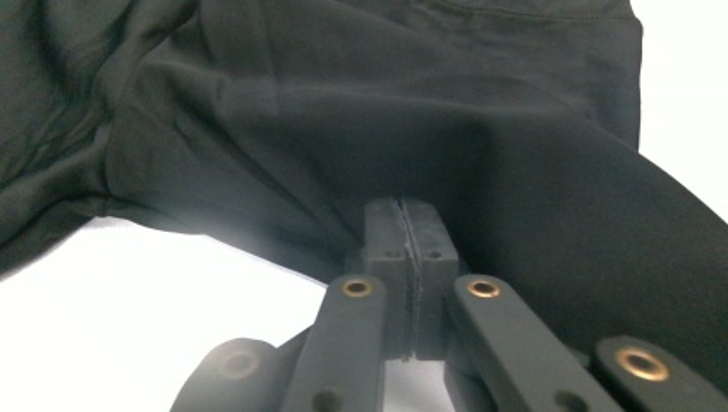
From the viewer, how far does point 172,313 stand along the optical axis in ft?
0.331

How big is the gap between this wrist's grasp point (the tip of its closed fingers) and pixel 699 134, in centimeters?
13.4

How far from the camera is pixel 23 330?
0.096 metres

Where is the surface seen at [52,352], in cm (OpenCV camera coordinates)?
(-7.9, 3.7, 9.4)

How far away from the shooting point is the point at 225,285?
0.106 m

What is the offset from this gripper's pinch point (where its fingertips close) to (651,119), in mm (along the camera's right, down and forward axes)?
(105, -41, 34)

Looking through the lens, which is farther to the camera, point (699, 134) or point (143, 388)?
point (699, 134)

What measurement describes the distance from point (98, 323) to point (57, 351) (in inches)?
0.41

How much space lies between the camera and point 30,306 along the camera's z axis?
0.099 m

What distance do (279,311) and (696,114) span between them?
0.181 m

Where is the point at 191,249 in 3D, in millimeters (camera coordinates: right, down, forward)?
(-45, 12, 98)

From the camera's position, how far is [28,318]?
3.84 inches

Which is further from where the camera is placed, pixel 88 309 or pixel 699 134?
pixel 699 134

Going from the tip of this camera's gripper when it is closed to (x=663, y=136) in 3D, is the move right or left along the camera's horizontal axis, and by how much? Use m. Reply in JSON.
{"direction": "right", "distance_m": 0.109}

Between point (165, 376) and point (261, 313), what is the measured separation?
2.7 centimetres

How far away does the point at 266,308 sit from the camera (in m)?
0.101

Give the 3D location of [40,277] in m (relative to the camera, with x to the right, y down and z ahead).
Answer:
(-0.090, 0.020, 0.103)

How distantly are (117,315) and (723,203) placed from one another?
199 mm

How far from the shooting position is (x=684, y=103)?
156 mm

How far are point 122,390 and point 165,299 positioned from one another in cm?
2.3

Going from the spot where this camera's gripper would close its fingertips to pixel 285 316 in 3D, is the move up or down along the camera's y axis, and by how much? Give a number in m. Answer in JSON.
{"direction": "down", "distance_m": 0.021}

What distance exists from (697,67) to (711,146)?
1.89 inches

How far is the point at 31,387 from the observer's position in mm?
90

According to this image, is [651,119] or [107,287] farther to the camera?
[651,119]

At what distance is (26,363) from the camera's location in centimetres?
9.3
